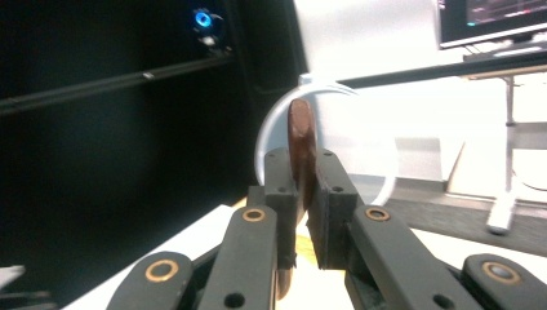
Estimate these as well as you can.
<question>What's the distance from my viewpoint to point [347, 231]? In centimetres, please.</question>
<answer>7.7 cm, roughly.</answer>
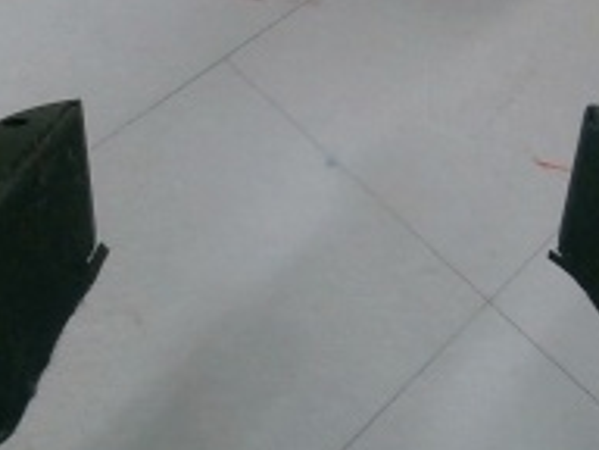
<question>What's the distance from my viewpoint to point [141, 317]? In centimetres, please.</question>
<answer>14.8 cm, roughly.</answer>
